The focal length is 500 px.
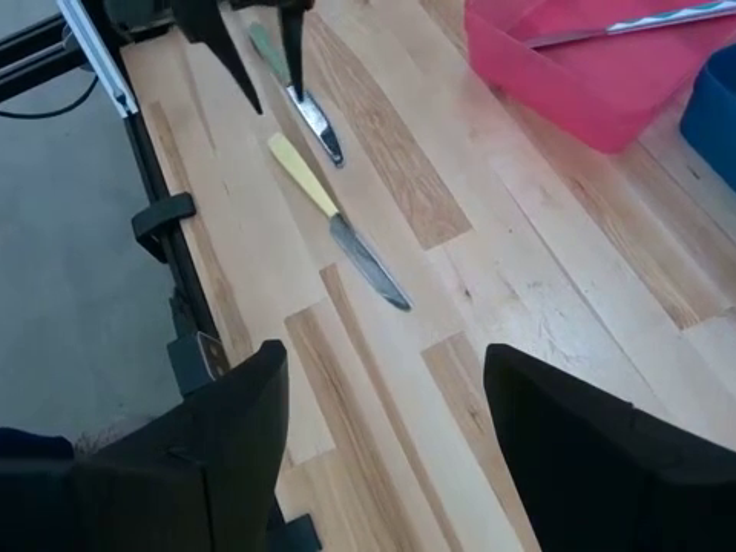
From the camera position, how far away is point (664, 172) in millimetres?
426

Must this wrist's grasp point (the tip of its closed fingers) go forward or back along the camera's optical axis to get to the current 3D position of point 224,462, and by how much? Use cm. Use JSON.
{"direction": "back", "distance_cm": 4.7}

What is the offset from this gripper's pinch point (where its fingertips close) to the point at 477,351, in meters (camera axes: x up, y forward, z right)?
(-0.040, 0.277, 0.078)

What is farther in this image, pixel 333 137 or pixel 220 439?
pixel 333 137

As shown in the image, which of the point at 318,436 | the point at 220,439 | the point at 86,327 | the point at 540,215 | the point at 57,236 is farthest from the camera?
the point at 57,236

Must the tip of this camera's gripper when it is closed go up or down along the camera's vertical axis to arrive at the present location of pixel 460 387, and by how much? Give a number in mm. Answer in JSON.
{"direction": "down", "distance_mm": 65}

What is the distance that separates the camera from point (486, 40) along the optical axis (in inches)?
17.44

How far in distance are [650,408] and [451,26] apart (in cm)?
40.7

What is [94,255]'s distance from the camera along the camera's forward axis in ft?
5.073

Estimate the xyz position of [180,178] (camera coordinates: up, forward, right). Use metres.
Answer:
(0.098, 0.492, -0.189)

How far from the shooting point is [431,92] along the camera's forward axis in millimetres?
492

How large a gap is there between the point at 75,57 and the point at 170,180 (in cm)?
23.1

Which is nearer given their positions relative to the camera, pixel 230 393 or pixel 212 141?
pixel 230 393

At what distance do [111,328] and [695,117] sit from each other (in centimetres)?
147.5

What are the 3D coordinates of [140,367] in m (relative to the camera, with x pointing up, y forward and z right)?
(-0.258, 1.372, -0.644)

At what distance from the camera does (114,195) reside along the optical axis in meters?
1.633

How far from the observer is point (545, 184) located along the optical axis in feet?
1.428

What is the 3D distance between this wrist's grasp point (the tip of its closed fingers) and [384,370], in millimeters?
285

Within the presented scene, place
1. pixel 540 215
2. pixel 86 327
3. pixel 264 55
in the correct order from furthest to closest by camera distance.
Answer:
1. pixel 86 327
2. pixel 264 55
3. pixel 540 215

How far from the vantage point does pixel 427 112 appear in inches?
19.01

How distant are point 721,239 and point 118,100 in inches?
23.19

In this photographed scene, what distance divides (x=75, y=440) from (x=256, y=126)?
1215mm

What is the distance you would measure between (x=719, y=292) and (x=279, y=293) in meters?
0.343

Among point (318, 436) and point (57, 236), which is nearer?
point (318, 436)

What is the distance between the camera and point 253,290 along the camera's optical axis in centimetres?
43.1

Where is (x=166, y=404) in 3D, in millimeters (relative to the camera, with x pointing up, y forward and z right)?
(-347, 1319, -547)

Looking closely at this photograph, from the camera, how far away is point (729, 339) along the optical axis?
1.202ft
